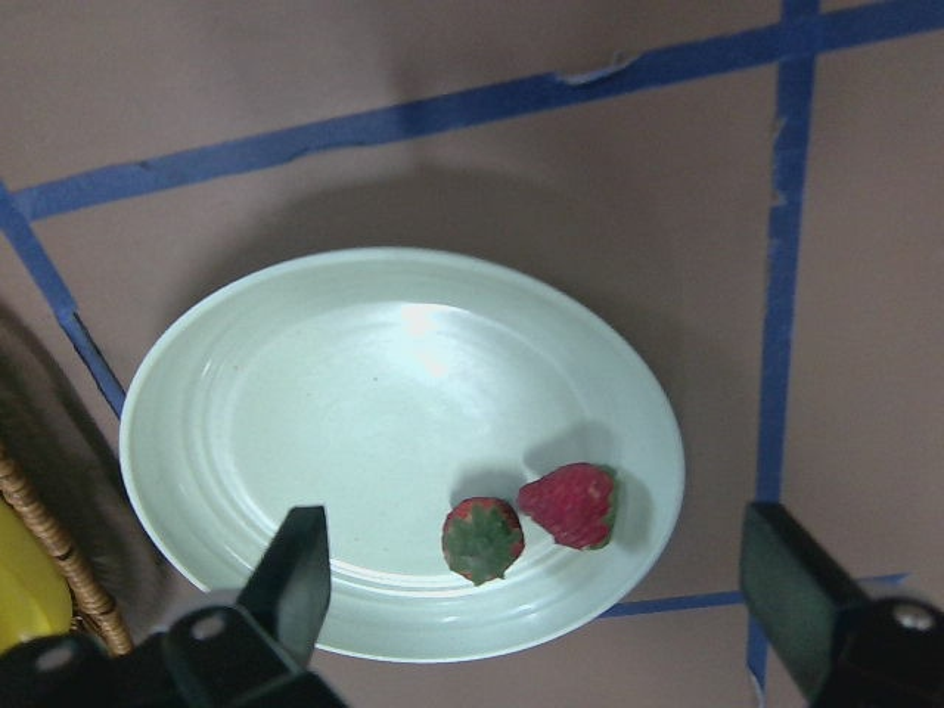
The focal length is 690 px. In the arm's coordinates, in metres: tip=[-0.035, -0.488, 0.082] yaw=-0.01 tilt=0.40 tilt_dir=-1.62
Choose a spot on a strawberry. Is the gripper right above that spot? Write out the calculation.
Strawberry: at (571, 502)
Where the gripper would land: (526, 338)
Error right in the image ≈ 0.018 m
Error up in the image ≈ -0.067 m
Image right, in the arm's axes = (cos(yaw), sin(yaw)) = (cos(-0.01), sin(-0.01)) = (1.000, -0.010)
Image up, in the arm's axes = (-sin(yaw), cos(yaw)) = (0.010, 1.000)
Move = error right · image right + error up · image up = 0.018 · (1.000, -0.010) + (-0.067) · (0.010, 1.000) = (0.017, -0.067) m
New position = tip + move = (-0.035, -0.488) + (0.017, -0.067) = (-0.018, -0.555) m
Distance to move = √(0.017² + (-0.067)²) = 0.069 m
Lined up (within 0.02 m)? 0.069 ≥ 0.02, so no
